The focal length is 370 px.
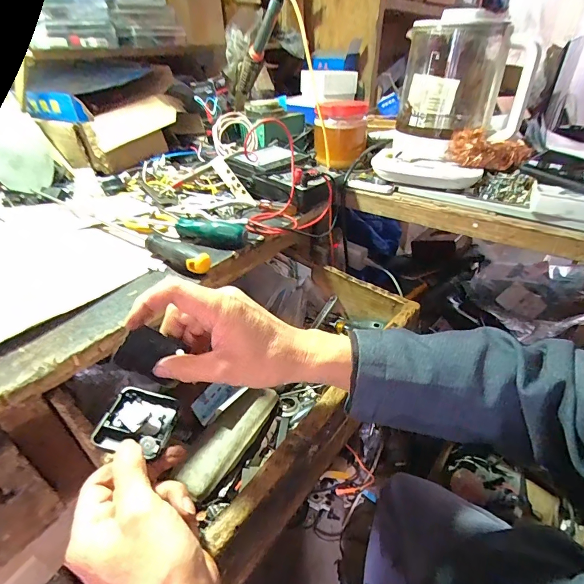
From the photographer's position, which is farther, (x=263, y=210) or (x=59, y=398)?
(x=263, y=210)

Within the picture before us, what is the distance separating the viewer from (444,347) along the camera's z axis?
1.102ft

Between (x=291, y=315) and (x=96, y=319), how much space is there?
11.98 inches

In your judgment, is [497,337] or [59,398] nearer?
[497,337]

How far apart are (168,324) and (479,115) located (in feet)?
2.475

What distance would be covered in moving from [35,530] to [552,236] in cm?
69.2

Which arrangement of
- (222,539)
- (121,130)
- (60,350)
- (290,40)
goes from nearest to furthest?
1. (222,539)
2. (60,350)
3. (121,130)
4. (290,40)

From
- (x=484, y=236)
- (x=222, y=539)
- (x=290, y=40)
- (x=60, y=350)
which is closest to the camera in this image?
(x=222, y=539)

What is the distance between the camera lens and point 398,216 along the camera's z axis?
0.588m

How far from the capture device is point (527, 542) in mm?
420

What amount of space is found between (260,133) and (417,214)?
1.117 ft

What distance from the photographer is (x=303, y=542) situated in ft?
3.082

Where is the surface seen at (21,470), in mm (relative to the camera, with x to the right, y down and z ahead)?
(-260, 172, 358)

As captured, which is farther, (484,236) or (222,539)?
(484,236)

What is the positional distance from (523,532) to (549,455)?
19.3 cm

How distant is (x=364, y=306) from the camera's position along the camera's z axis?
1.880 feet

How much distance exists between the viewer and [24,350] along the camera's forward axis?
13.24 inches

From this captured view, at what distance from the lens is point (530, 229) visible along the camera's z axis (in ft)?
1.605

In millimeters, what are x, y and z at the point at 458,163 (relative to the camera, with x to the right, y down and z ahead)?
(261, -202, 582)

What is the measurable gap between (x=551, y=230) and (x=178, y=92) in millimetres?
692

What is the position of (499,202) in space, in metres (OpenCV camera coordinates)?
(0.295, -0.126, 0.526)

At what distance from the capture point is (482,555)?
439 millimetres

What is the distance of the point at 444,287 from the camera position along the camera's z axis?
35.05 inches
